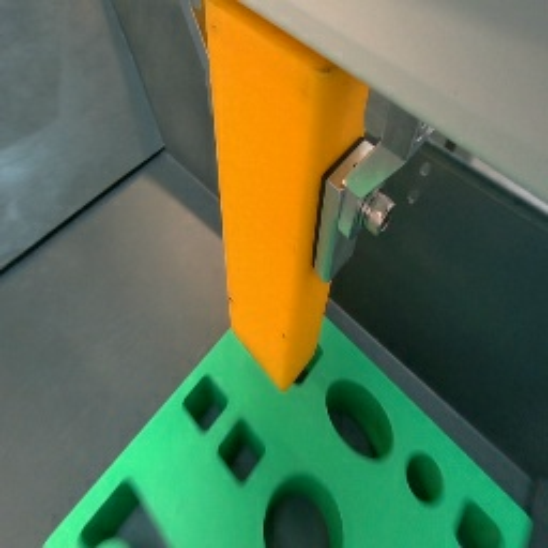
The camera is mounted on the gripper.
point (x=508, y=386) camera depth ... 27.3 cm
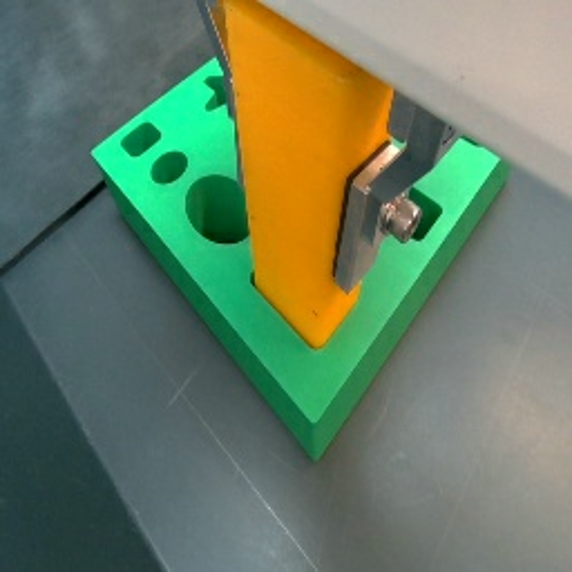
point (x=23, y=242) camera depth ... 28.8 cm
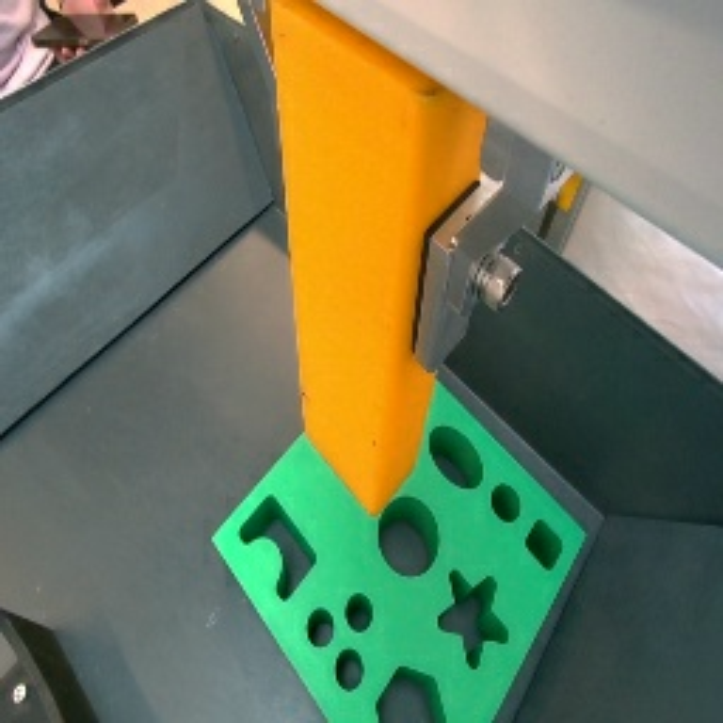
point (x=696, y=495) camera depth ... 37.1 cm
